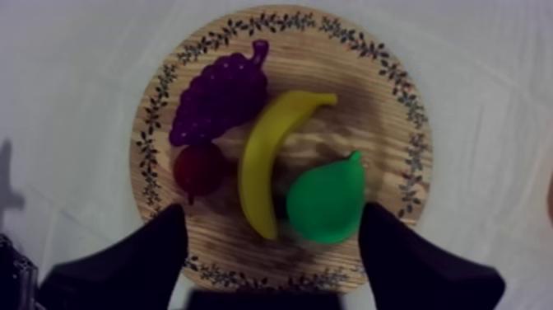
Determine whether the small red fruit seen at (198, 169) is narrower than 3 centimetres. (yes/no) no
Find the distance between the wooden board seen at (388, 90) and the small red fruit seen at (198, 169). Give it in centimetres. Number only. 19.3
